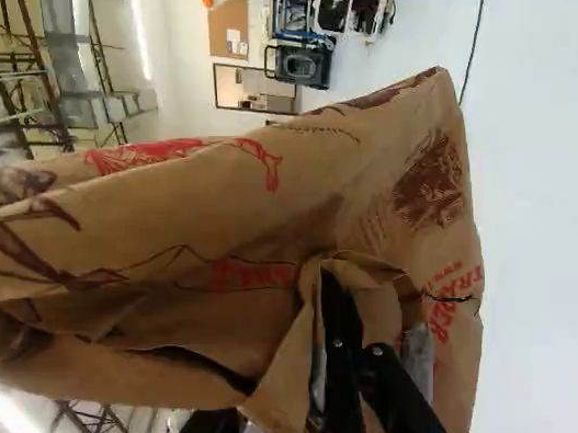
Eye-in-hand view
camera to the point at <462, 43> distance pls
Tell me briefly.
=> The point at <462, 43> sits 122.5 centimeters from the camera.
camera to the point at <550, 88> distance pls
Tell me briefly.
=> The point at <550, 88> sits 79.2 centimeters from the camera.
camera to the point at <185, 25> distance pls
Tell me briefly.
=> The point at <185, 25> sits 630.9 centimeters from the camera.
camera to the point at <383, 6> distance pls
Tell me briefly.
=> The point at <383, 6> sits 199.9 centimeters from the camera.
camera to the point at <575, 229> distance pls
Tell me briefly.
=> The point at <575, 229> sits 68.2 centimeters from the camera.
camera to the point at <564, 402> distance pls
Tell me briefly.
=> The point at <564, 402> sits 65.2 centimeters from the camera.
